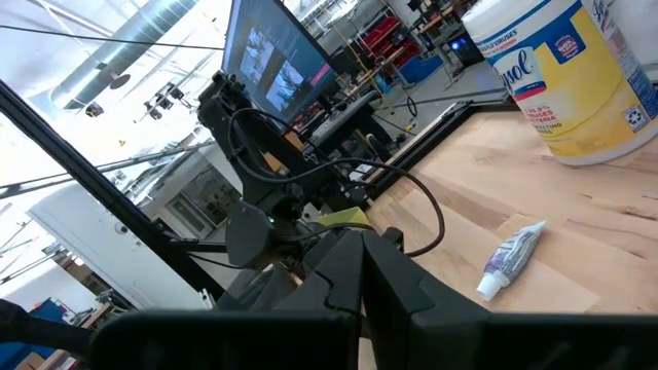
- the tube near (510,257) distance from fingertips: 11 inches
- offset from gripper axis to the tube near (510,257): right by 7 inches; down by 5 inches
